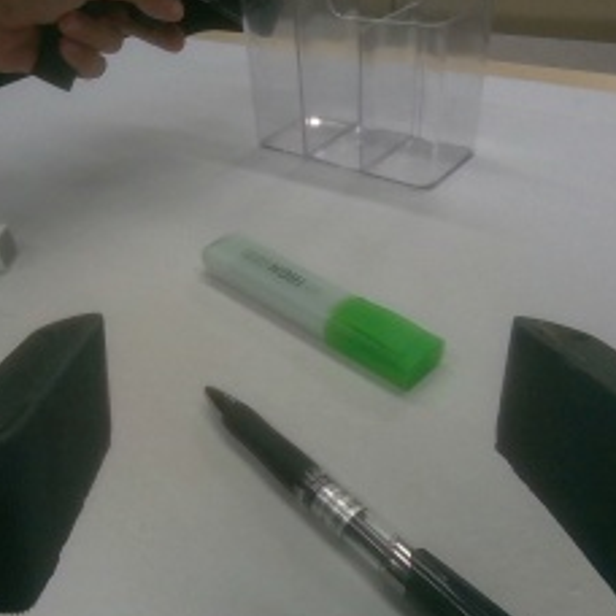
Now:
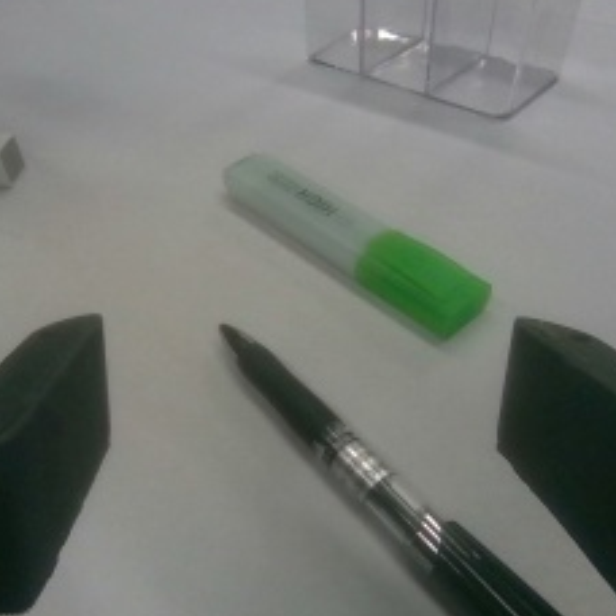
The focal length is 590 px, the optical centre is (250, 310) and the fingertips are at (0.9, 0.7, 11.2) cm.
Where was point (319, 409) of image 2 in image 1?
[298, 456]
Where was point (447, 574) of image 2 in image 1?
[418, 595]
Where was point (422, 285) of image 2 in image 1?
[384, 343]
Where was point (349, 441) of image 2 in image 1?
[326, 483]
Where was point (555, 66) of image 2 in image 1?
[469, 143]
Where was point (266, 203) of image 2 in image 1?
[241, 278]
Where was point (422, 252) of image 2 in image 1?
[381, 314]
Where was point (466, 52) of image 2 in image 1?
[393, 134]
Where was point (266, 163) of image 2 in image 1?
[238, 242]
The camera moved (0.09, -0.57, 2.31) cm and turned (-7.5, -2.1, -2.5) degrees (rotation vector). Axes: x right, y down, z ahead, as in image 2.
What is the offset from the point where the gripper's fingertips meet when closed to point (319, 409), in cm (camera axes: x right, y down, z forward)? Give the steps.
In image 1: (298, 456)
Lens distortion: small
With the camera's turn undone = (298, 456) rotated by (7.5, 2.1, 2.5) degrees = (314, 379)
Shift in y = 379 - 409 = -30 px
Pixels from centre = 379 - 310 = 69 px
Depth = (focal length * move down - pixels from centre * move ahead) / shift = (590 * (-0.57) - 69 * 2.31) / (-30) = (-336.3 - 159.39) / (-30) = -495.69 / (-30) = 16.5 cm
Right of the camera = (x - centre x) * depth / focal length = (319 - 250) * 16.5 / 590 = 1.9 cm
Down from the camera = (y - centre y) * depth / focal length = (409 - 310) * 16.5 / 590 = 2.8 cm
From the fingertips = (right, down, depth) - fingertips = (1.9, 2.8, 16.5) - (0.9, 0.7, 11.2) = (1.0, 2.1, 5.3) cm
Would closing now pinch that exact spot? no
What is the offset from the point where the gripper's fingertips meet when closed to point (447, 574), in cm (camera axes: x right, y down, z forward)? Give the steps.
In image 1: (418, 595)
Lens distortion: small
With the camera's turn undone = (418, 595) rotated by (7.5, 2.1, 2.5) degrees = (422, 514)
Shift in y = 514 - 574 = -60 px
Pixels from centre = 514 - 310 = 204 px
Depth = (focal length * move down - pixels from centre * move ahead) / shift = (590 * (-0.57) - 204 * 2.31) / (-60) = (-336.3 - 471.24) / (-60) = -807.54 / (-60) = 13.5 cm
Right of the camera = (x - centre x) * depth / focal length = (447 - 250) * 13.5 / 590 = 4.5 cm
Down from the camera = (y - centre y) * depth / focal length = (574 - 310) * 13.5 / 590 = 6.0 cm
From the fingertips = (right, down, depth) - fingertips = (4.5, 6.0, 13.5) - (0.9, 0.7, 11.2) = (3.6, 5.3, 2.3) cm
Would closing now pinch that exact spot? no
